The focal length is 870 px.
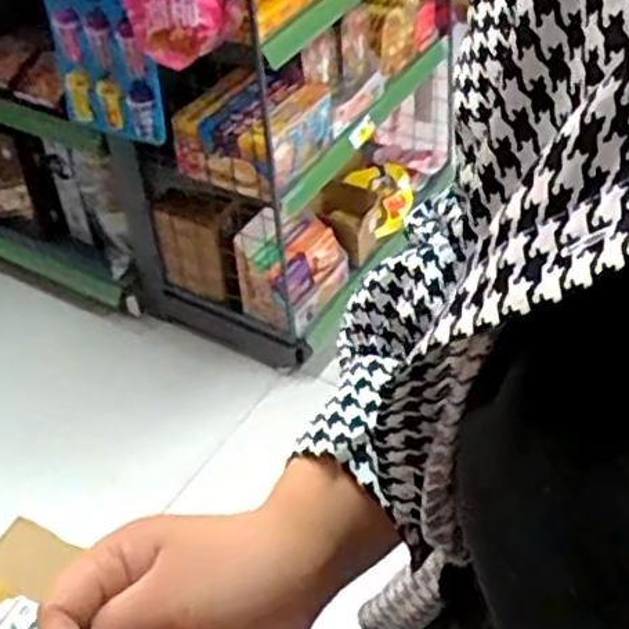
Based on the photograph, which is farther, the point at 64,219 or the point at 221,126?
the point at 64,219

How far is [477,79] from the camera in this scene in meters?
0.32

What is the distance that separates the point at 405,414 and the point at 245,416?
1.48 metres

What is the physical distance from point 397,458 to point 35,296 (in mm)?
1784

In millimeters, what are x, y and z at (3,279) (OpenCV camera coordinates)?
(-738, -82, 2068)

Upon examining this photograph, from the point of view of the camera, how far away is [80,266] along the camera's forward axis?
1.92 meters

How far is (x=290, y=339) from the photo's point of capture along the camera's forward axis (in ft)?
5.96

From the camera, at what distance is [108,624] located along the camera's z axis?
36.0cm

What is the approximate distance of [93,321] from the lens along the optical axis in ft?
6.27

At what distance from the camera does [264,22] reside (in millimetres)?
1306

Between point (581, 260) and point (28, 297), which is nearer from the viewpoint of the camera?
point (581, 260)

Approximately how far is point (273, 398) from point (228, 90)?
0.63 metres

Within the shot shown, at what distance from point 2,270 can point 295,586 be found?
1.81m

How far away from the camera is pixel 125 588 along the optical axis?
0.37 metres

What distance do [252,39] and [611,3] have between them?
1.24 metres

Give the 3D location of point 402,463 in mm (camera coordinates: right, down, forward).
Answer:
(36, 61, 354)

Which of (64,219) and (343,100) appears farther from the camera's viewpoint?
(64,219)

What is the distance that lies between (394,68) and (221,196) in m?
0.45

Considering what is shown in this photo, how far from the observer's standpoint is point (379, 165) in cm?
196.1

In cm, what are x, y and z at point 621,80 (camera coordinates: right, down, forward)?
(8.0, -6.1, 22.3)

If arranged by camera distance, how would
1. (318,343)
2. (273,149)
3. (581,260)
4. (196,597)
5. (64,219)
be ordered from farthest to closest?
(64,219), (318,343), (273,149), (196,597), (581,260)

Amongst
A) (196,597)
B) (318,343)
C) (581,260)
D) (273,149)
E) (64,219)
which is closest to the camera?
(581,260)

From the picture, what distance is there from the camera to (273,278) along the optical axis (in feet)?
5.56
